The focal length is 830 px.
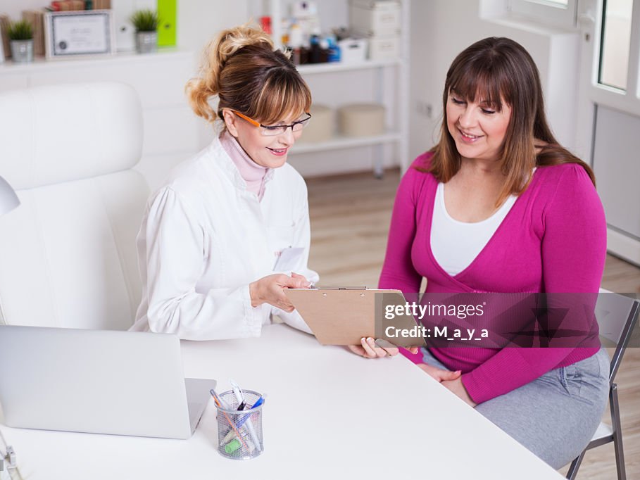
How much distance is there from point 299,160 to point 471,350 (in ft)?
11.1

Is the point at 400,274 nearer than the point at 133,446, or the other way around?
the point at 133,446

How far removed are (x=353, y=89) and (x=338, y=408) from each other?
3925 millimetres

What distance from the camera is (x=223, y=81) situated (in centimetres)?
191

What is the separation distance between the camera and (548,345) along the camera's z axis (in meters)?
1.93

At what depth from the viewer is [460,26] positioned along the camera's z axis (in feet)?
15.5

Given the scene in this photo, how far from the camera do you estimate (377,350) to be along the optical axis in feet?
5.77

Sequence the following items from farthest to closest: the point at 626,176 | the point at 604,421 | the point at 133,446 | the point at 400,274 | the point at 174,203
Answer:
the point at 626,176, the point at 604,421, the point at 400,274, the point at 174,203, the point at 133,446

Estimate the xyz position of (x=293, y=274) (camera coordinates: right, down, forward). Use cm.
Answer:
(-6, 8, 184)

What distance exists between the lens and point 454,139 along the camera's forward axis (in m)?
2.04

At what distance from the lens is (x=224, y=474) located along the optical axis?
55.0 inches

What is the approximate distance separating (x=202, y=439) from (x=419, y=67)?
13.3 feet

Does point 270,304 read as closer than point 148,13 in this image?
Yes

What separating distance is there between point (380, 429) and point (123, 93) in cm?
112

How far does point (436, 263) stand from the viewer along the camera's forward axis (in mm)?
2055

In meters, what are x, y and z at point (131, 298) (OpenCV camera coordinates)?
(-0.50, 0.16, 2.19)

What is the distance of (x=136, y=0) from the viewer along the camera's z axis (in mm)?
4529

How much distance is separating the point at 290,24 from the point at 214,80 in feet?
9.72

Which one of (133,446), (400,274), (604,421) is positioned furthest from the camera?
(604,421)

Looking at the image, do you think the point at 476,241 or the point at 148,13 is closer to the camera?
the point at 476,241

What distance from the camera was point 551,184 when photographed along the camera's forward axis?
194 centimetres

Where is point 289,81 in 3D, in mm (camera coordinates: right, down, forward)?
(-68, -354, 1865)

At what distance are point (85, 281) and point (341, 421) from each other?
894 mm
